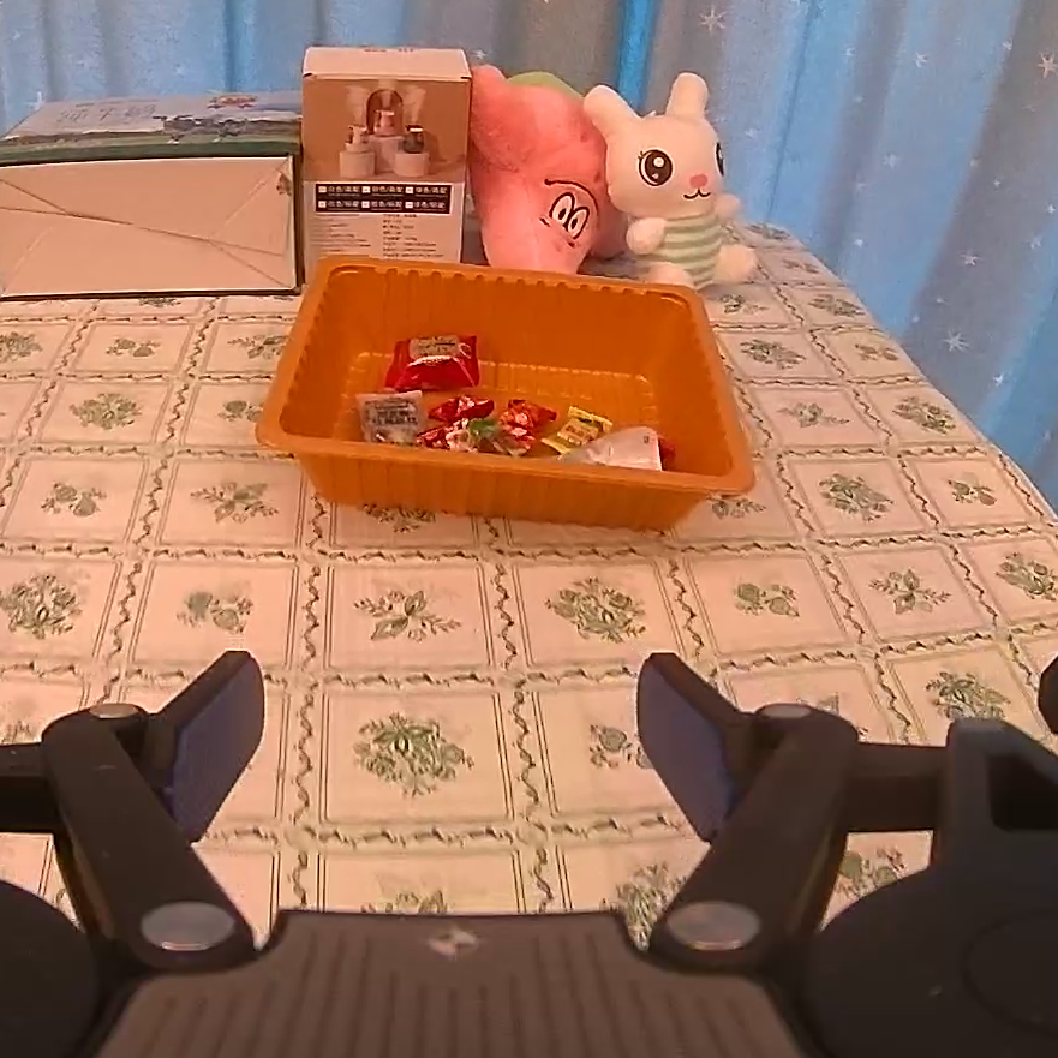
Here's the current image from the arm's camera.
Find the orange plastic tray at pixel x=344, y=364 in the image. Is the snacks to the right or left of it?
right
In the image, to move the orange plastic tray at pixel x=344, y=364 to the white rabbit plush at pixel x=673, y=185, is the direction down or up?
up
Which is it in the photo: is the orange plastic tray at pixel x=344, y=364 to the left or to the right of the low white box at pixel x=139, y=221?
right
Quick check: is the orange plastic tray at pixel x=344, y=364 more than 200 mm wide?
yes
